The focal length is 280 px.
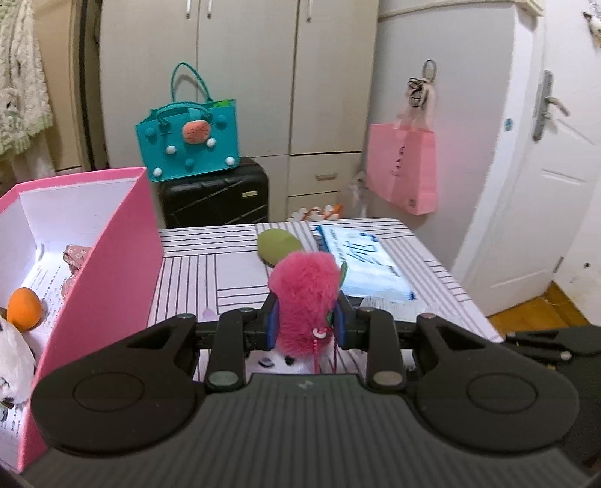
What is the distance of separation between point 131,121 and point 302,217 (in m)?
0.83

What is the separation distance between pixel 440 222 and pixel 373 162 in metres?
0.34

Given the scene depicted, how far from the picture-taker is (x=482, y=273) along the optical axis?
85.3cm

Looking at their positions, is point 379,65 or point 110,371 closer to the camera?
point 110,371

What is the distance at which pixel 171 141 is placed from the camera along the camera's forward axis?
2.363ft

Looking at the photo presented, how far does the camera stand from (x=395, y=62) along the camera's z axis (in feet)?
3.01

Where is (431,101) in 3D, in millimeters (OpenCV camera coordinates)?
(406, -416, 759)

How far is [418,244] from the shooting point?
376 mm

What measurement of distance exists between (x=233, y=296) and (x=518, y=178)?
2.739 ft

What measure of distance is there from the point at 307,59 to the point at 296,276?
1.02 m

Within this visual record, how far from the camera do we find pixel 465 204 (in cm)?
71.3

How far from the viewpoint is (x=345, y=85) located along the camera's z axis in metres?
1.02

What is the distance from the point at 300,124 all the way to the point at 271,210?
38.8cm

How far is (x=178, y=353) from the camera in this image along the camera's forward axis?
0.232 ft

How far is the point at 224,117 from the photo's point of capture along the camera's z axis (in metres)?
0.75

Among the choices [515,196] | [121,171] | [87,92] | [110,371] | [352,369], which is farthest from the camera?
[87,92]

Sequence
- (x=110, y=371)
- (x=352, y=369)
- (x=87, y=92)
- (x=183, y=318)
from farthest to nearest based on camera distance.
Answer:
1. (x=87, y=92)
2. (x=352, y=369)
3. (x=183, y=318)
4. (x=110, y=371)

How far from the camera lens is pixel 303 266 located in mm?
141

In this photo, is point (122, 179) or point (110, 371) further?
point (122, 179)

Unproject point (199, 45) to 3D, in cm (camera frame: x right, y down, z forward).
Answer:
(-34.9, -62.8, 74.5)

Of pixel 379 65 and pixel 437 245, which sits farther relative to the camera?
pixel 379 65

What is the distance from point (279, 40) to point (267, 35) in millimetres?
49

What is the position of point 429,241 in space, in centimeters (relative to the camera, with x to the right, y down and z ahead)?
(42.6, 3.3, 88.5)
